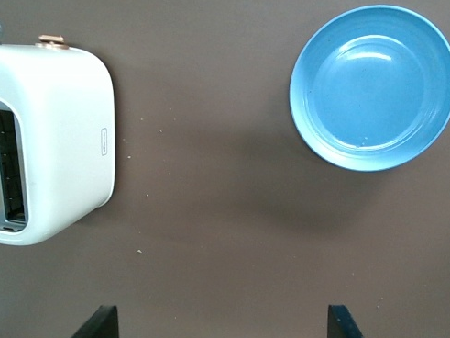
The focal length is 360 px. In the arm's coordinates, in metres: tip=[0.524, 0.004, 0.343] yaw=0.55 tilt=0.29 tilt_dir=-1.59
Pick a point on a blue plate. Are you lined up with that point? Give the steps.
Blue plate: pixel (375, 78)
Going straight down, the gripper lands at: (279, 140)
Error right in the picture ~ 0.120 m
Error up in the picture ~ 0.083 m
Picture right, in the arm's axes = (cos(yaw), sin(yaw)) = (cos(0.55), sin(0.55)) = (0.853, 0.523)
Picture up, in the arm's axes = (-sin(yaw), cos(yaw)) = (-0.523, 0.853)
Move = error right * picture right + error up * picture up = 0.120 * (0.853, 0.523) + 0.083 * (-0.523, 0.853) = (0.059, 0.134) m
Goal = tip + move = (0.524, 0.004) + (0.059, 0.134) = (0.583, 0.138) m
Length of the move = sqrt(0.059**2 + 0.134**2) = 0.146 m
Lined up (within 0.02 m)? 0.146 >= 0.02, so no
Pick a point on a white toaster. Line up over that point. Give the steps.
White toaster: pixel (40, 98)
Going straight down, the gripper lands at: (279, 140)
Error right in the picture ~ -0.235 m
Error up in the picture ~ 0.075 m
Picture right, in the arm's axes = (cos(yaw), sin(yaw)) = (cos(0.55), sin(0.55)) = (0.853, 0.523)
Picture up, in the arm's axes = (-sin(yaw), cos(yaw)) = (-0.523, 0.853)
Move = error right * picture right + error up * picture up = -0.235 * (0.853, 0.523) + 0.075 * (-0.523, 0.853) = (-0.240, -0.059) m
Goal = tip + move = (0.524, 0.004) + (-0.240, -0.059) = (0.284, -0.055) m
Length of the move = sqrt((-0.240)**2 + (-0.059)**2) = 0.247 m
Lined up already (within 0.02 m)? 0.247 >= 0.02, so no
